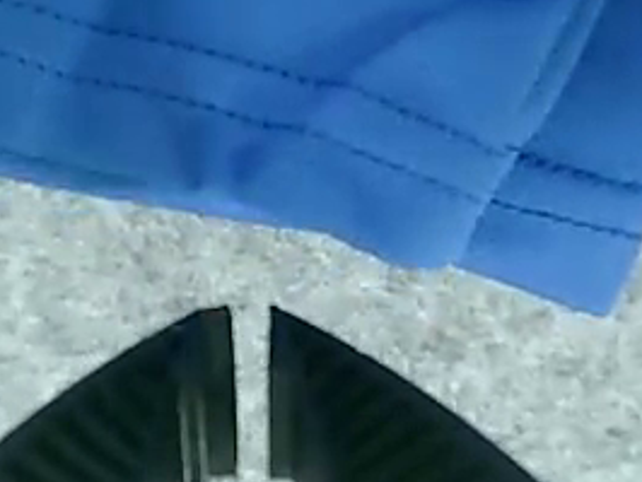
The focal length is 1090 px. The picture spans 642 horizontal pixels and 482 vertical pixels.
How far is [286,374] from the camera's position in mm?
123

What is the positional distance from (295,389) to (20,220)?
0.053m

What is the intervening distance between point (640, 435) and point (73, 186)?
0.342ft

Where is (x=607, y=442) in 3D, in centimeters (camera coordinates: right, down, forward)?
(4.8, 3.3, 18.6)

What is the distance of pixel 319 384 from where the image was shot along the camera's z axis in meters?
0.119

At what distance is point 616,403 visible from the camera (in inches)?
7.19

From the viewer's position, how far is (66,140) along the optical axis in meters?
0.136

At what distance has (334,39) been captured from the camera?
0.134 m

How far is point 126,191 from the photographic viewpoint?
14.2 cm

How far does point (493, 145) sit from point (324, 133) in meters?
0.021

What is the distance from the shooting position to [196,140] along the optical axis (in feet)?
0.452

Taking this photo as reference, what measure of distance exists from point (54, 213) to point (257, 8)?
0.043 meters

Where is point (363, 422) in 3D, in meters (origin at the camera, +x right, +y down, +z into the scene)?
(0.004, 0.018, 0.112)

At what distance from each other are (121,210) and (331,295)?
34 mm

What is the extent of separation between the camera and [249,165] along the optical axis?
140 mm

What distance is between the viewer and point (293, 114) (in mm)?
137

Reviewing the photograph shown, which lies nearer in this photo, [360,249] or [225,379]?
[225,379]

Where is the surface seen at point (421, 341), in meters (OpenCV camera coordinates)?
(0.016, 0.016, 0.172)

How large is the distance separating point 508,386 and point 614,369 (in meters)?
0.018
